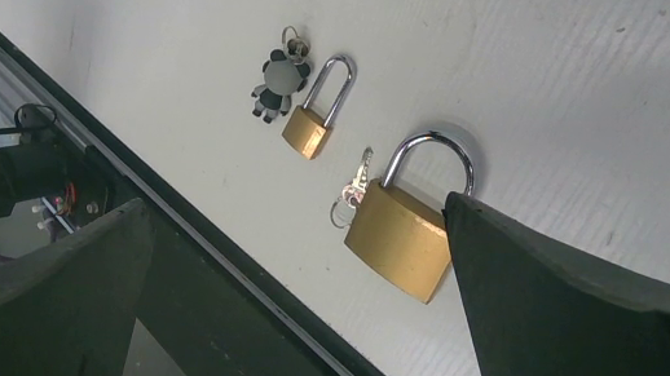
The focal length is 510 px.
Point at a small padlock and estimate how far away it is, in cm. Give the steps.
Position in the image: (308, 129)
Edges: (297, 150), (344, 55)
Size in the image = √((344 − 297)² + (150 − 55)²) = 106 px
Real size ≈ 7.2 cm
Distance from the camera = focal length × real size / size in the image = 510 × 7.2 / 106 = 34.6 cm
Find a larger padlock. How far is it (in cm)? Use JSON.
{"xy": [397, 233], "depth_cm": 30.5}
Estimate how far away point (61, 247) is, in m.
0.10
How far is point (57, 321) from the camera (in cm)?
9.2
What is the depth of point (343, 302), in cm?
36.0
